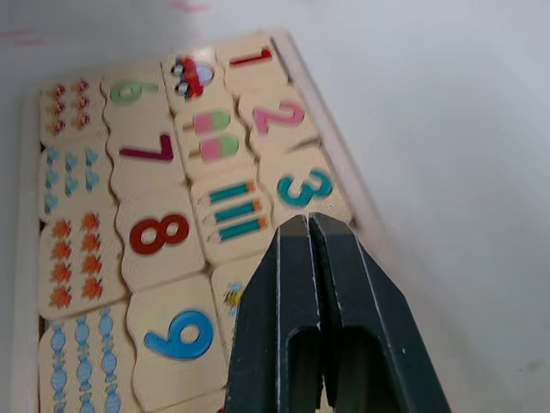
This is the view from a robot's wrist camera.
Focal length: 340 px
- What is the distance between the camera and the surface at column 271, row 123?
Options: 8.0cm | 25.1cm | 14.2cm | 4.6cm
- 14.2cm
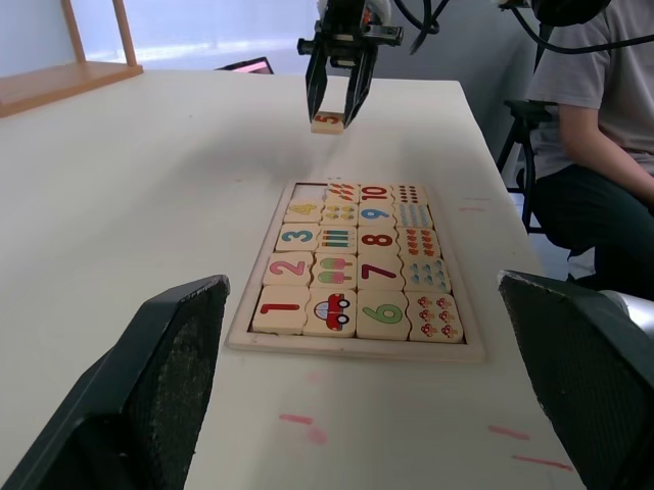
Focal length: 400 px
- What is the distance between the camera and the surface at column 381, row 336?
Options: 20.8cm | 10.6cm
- 20.8cm
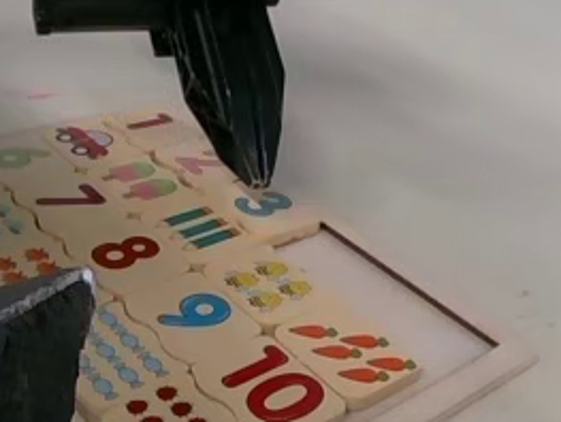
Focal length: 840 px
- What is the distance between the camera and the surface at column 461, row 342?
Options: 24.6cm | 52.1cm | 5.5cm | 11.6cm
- 24.6cm
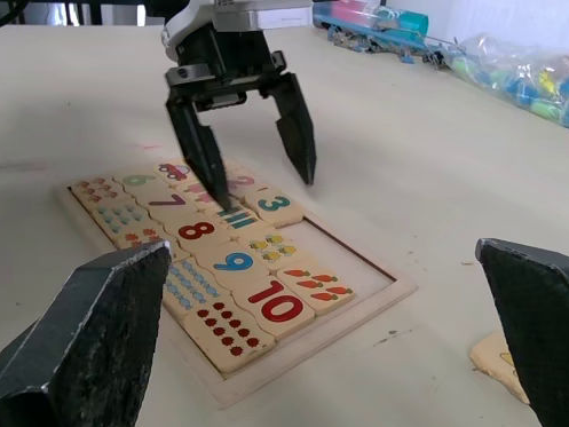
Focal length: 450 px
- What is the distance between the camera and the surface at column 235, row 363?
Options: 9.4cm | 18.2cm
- 18.2cm
